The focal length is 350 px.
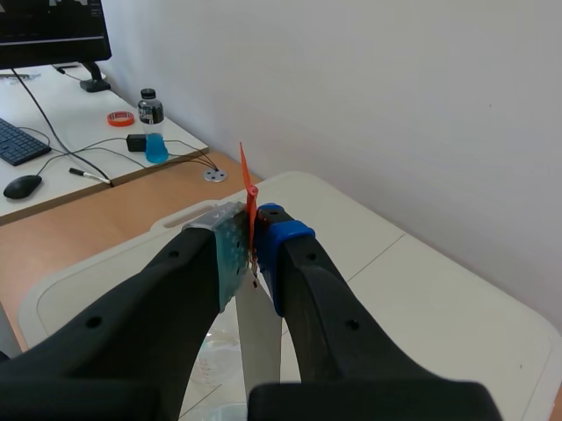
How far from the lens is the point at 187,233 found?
100 millimetres

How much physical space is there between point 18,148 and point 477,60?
1.247 m

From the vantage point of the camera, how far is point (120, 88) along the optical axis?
1.598 meters

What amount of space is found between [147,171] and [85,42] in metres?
0.597

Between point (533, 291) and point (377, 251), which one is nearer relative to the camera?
point (377, 251)

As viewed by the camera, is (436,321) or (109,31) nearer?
(436,321)

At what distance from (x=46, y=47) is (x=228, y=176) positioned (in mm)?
790

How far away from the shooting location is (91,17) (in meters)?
1.207

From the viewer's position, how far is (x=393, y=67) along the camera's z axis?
0.654 m

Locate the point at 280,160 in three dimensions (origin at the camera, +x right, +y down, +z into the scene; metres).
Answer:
(-0.015, -0.142, 1.002)

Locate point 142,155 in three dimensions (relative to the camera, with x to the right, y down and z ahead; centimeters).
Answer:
(-46.6, -17.3, 111.4)

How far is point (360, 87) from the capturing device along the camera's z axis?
2.364 ft

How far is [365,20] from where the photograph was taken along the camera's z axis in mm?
655

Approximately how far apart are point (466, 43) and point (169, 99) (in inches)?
42.18

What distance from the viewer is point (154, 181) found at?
1.032 meters

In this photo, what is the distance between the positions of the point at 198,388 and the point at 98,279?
0.705 ft

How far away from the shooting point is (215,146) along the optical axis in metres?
1.217

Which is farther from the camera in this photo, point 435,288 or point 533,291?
point 533,291

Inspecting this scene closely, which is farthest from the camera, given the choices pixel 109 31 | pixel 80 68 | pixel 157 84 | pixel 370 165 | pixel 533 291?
pixel 80 68

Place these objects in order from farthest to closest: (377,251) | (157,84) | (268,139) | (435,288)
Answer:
(157,84), (268,139), (377,251), (435,288)

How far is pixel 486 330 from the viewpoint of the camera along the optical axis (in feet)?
1.571

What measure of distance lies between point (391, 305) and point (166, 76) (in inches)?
45.49

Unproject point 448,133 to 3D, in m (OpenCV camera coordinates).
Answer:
(0.301, -0.139, 0.632)
